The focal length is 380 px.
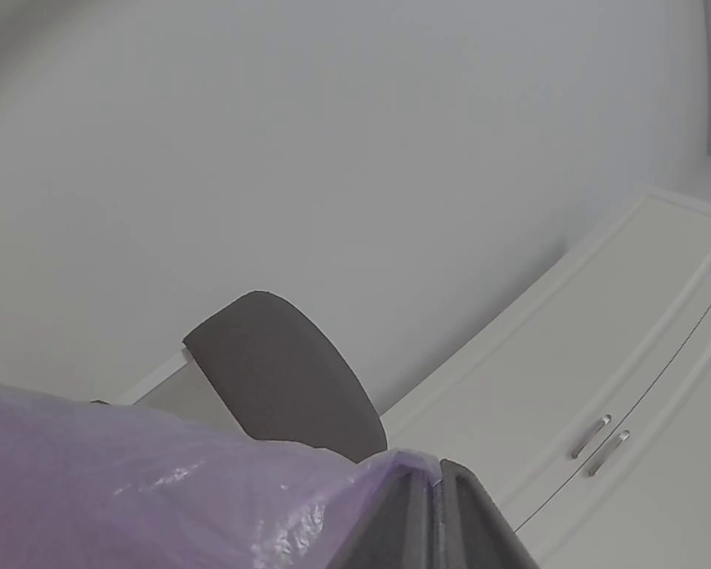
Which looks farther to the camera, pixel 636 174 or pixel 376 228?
pixel 636 174

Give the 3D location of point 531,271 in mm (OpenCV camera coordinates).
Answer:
(597, -41, 1224)

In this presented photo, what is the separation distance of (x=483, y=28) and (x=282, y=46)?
490 mm

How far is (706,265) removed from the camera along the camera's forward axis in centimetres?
65.9

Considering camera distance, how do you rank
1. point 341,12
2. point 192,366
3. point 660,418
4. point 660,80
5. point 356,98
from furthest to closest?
point 660,80 > point 192,366 > point 356,98 > point 341,12 > point 660,418

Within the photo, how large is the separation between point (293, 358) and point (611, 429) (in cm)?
58.6

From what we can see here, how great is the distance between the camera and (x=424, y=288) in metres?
1.06

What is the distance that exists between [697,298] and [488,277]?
0.61m

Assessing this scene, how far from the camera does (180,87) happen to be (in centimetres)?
63.2

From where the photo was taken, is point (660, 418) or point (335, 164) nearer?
point (660, 418)

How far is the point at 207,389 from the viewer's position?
90.4 centimetres

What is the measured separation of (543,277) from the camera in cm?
90.9

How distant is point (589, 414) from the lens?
62.4 cm

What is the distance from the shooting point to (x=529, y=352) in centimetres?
79.2

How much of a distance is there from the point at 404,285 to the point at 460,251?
0.19 meters

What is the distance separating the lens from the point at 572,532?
50.6cm

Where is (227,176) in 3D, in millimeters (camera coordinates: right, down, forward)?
(-256, -208, 738)

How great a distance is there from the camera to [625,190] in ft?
4.18

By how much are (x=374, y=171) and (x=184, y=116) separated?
1.353 feet

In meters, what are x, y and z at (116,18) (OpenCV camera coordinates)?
(-0.428, -0.438, 0.532)

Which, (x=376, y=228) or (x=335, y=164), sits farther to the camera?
(x=376, y=228)

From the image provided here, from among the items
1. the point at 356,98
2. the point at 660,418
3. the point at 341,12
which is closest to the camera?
the point at 660,418

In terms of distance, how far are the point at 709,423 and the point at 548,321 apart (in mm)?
414
